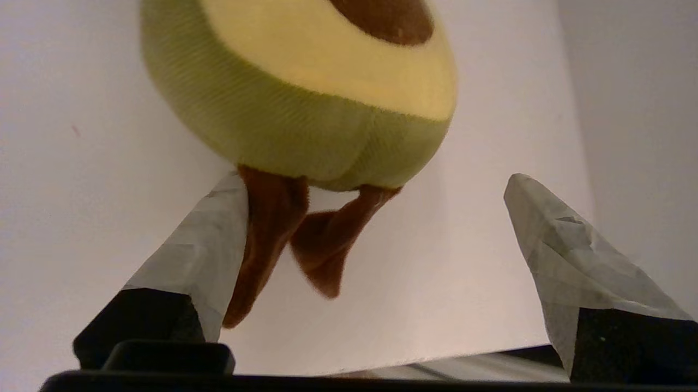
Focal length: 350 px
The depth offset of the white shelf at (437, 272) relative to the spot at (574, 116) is -99 millimeters.
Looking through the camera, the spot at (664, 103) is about 258 millimeters away.
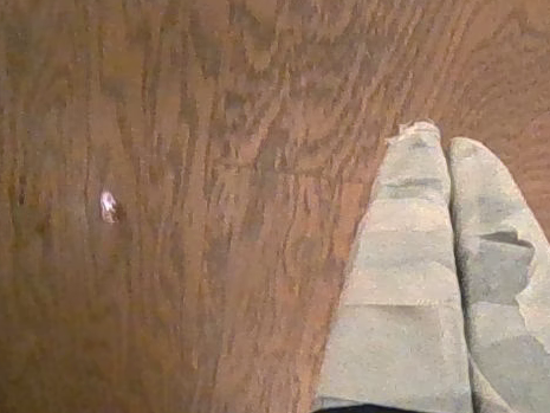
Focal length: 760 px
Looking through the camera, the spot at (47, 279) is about 578 millimeters away.
